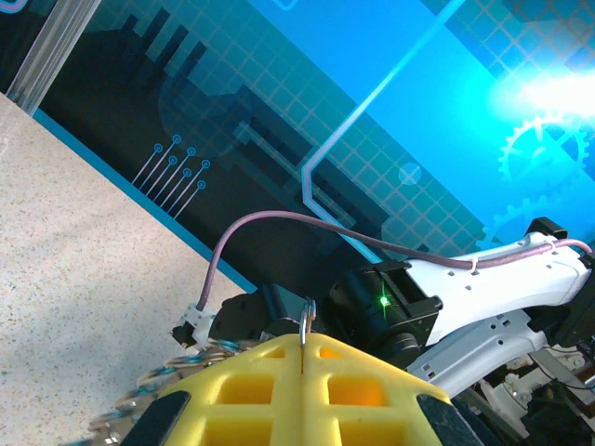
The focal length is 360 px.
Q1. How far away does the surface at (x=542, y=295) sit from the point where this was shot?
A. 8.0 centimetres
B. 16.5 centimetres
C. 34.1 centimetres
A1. C. 34.1 centimetres

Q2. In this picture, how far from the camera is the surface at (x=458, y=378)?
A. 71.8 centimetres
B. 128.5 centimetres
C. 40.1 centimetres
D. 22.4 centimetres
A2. C. 40.1 centimetres

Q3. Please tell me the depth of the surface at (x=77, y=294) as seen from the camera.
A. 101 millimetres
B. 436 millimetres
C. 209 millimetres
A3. B. 436 millimetres

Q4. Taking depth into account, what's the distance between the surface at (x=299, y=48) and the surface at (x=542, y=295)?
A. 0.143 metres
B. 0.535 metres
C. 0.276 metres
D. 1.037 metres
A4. B. 0.535 metres

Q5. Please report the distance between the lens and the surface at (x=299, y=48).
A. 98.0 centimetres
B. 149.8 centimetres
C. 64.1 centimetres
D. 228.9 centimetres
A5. C. 64.1 centimetres

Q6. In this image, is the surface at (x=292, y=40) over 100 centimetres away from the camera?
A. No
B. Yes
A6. A. No

